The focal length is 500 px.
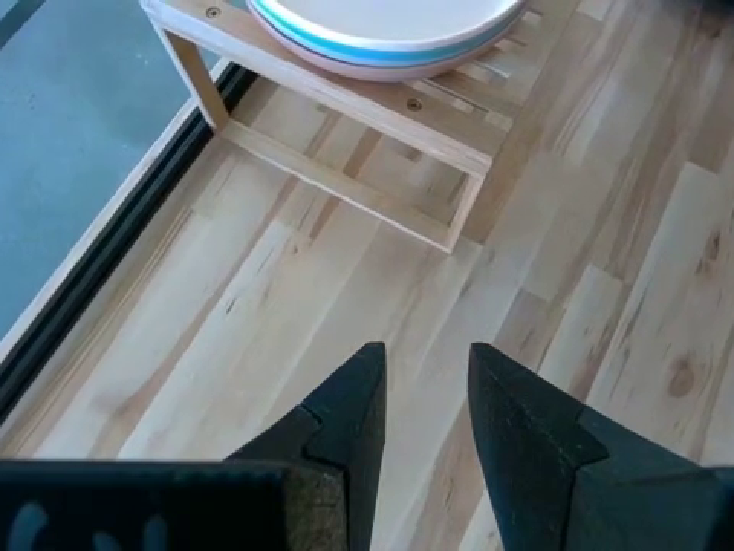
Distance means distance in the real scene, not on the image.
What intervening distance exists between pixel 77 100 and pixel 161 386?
1.46m

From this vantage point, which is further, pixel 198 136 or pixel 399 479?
pixel 198 136

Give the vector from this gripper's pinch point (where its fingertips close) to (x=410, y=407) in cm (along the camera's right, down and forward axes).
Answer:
(2.1, 8.8, 29.3)

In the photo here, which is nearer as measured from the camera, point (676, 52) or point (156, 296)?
point (156, 296)

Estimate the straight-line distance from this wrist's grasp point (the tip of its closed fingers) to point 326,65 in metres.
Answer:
0.23

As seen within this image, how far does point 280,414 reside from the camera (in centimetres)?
40.3

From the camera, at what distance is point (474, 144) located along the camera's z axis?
281 mm

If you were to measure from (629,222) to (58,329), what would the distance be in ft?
1.66

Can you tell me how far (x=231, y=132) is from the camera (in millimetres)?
474

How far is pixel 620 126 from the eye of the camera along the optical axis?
1.552ft

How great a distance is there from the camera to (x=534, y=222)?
1.462 feet

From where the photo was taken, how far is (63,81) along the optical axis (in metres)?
1.55

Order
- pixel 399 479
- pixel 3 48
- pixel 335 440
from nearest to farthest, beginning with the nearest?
pixel 335 440 → pixel 399 479 → pixel 3 48

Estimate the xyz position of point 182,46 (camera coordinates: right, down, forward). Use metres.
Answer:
(-0.136, -0.169, 0.370)

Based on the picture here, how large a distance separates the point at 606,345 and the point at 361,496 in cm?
39.9

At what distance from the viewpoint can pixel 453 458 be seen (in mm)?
389

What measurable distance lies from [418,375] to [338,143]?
230 millimetres

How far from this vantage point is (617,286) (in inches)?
16.75

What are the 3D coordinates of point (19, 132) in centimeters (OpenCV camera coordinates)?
(-102.7, -42.3, 149.8)

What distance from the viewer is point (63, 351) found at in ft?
1.38

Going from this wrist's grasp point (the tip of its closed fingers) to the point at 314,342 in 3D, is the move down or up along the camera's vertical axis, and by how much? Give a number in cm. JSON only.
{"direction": "down", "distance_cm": 3.6}

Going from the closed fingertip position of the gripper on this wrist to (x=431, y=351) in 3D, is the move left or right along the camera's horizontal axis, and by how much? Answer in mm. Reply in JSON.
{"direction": "right", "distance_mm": 40}

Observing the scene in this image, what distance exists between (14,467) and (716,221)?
538mm

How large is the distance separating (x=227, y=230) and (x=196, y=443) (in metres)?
0.18

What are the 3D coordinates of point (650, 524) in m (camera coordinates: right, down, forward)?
(0.027, 0.023, 0.045)

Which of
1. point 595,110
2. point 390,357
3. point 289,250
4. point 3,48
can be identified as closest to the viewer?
point 390,357

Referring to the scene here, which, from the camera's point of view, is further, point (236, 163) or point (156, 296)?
point (236, 163)
